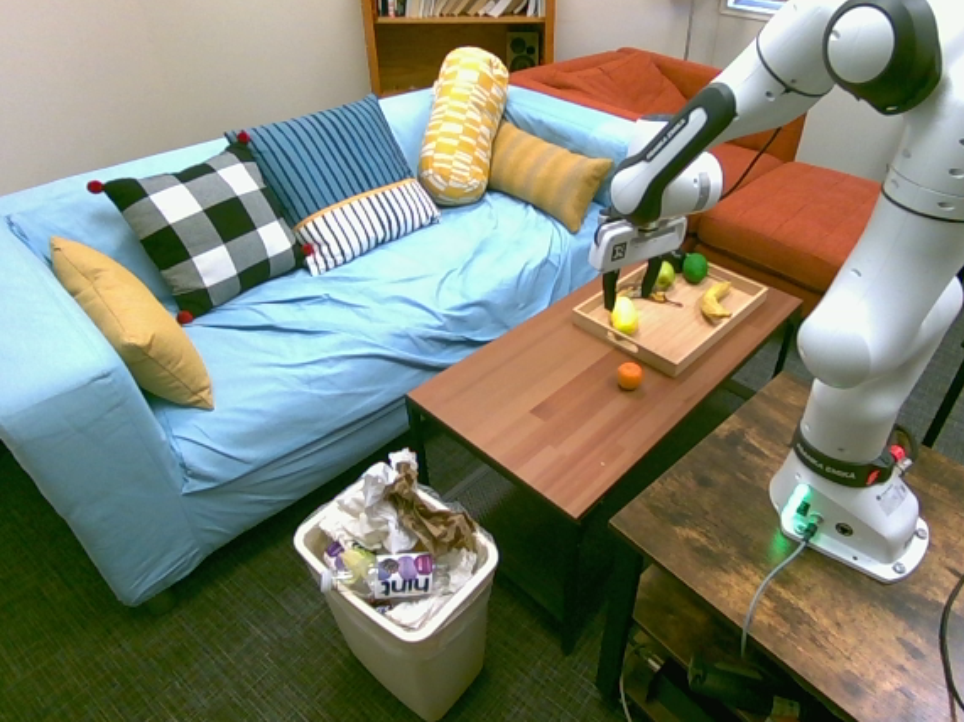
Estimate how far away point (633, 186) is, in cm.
94.2
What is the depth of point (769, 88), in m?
0.791
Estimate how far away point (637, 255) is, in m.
1.155
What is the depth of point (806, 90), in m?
0.778
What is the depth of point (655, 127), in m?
1.016
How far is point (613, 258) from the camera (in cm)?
112.1
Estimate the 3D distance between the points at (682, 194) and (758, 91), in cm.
19.9
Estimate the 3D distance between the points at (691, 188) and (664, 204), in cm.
5.2
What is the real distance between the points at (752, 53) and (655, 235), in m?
0.406
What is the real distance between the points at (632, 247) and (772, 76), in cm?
40.6
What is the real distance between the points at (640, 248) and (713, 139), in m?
0.327
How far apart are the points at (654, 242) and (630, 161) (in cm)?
24.6
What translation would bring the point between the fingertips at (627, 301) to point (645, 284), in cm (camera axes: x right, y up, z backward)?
3.5, 3.2, -0.6
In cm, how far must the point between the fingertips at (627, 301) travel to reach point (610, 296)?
6.1
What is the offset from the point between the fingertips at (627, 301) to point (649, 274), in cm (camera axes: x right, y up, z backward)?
3.9, 5.0, 1.0
